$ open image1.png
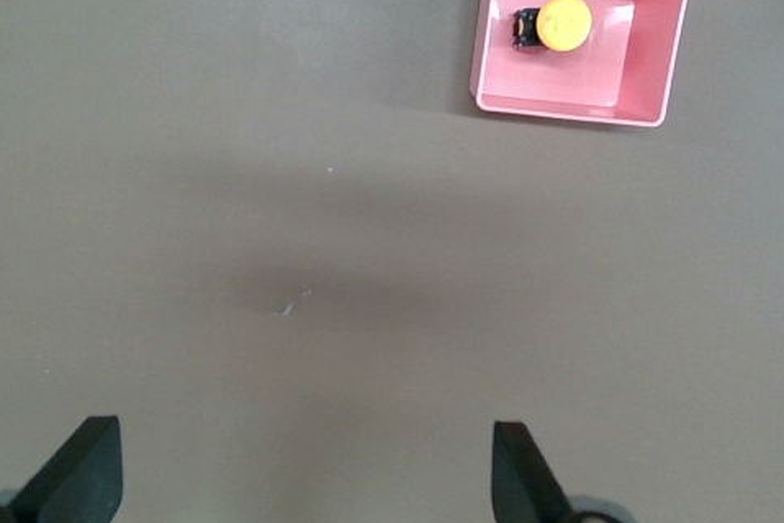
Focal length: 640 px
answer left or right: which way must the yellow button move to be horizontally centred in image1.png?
left
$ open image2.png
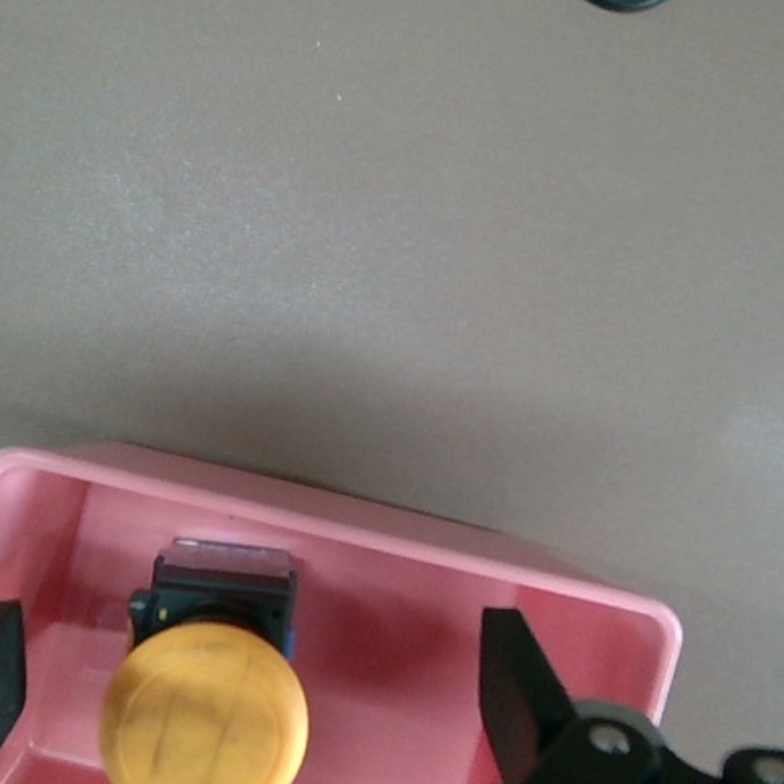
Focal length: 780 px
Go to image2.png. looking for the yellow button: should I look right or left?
left
